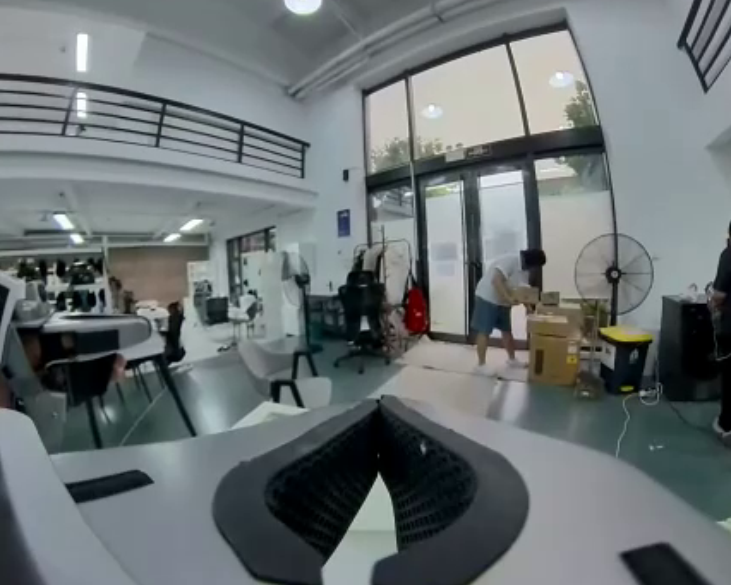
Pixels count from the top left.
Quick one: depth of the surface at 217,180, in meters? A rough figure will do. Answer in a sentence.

From the lens, the surface at 217,180 is about 3.21 meters away.

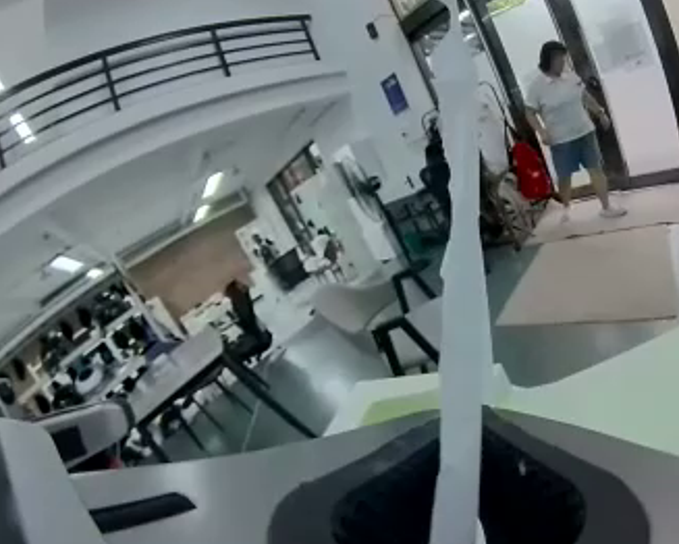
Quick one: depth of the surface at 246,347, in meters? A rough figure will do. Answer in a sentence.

From the lens, the surface at 246,347 is about 3.48 meters away.

